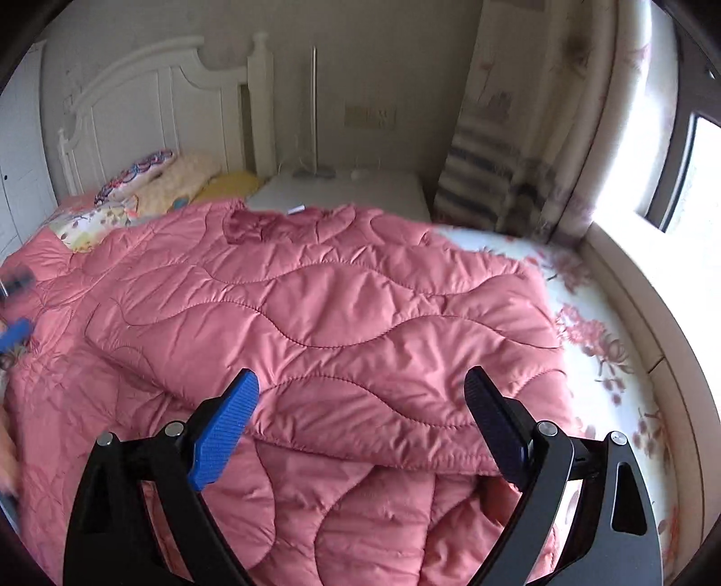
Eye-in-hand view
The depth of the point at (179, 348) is 14.6 cm.
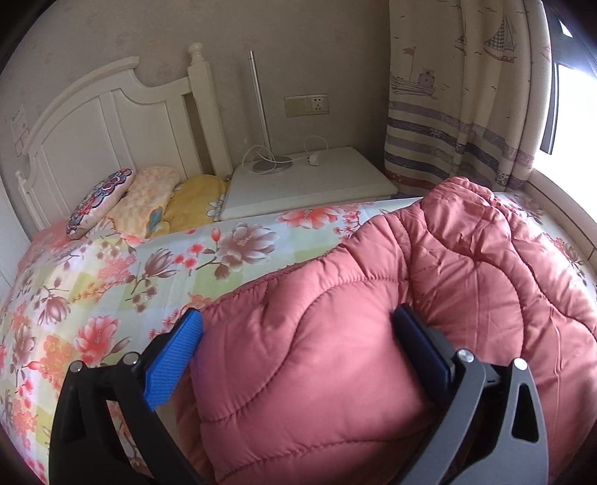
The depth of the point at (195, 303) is 21.5 cm.
